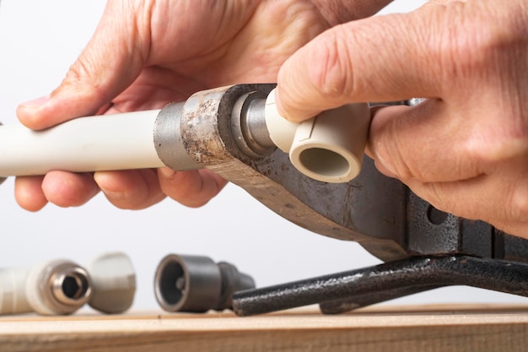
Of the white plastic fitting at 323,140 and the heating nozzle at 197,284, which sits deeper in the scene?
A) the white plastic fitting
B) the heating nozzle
B
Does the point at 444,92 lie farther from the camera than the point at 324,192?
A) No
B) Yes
A
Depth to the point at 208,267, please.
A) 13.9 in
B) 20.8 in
B
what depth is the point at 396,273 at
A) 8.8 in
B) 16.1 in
B
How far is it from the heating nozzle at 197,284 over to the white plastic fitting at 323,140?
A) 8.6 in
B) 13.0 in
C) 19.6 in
A
